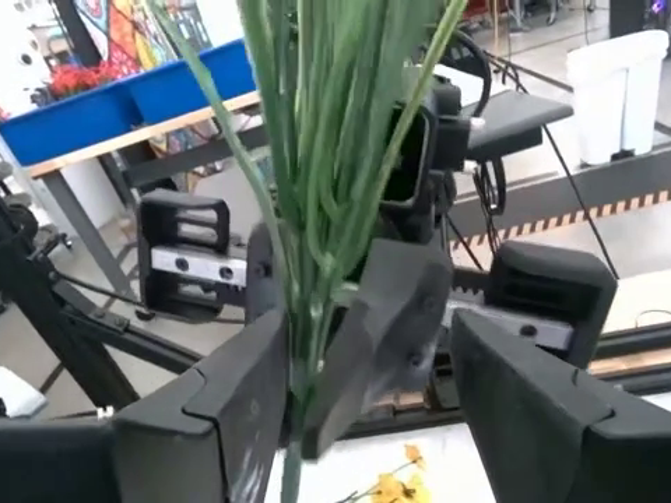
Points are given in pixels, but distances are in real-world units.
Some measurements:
Question: The spot at (455, 340) from the spot at (85, 341), distance?
Answer: 43.9 cm.

Question: Say the depth of the spot at (278, 400).
Answer: 9.2 cm.

Question: How far is the spot at (593, 183) from where the picture was taken?
Answer: 245.9 cm.

Question: So how far away from us is the spot at (144, 83) in this picture?
Answer: 185.2 cm.

Question: Compute the norm of the vector from the spot at (593, 183) to the spot at (278, 400).
Answer: 278.3 cm.

